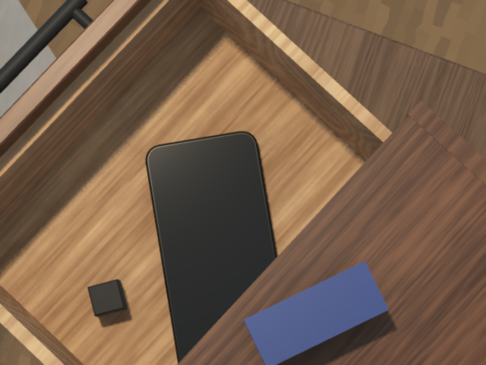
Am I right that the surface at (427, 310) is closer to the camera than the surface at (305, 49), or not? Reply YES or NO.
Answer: YES.
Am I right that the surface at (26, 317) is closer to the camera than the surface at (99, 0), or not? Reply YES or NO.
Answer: YES.
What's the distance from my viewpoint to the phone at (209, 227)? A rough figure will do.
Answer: 94 cm.
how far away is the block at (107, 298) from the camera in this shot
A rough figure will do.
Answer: 92 cm.
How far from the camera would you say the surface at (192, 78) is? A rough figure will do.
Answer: 96 cm.
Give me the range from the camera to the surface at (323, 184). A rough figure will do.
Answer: 95 cm.
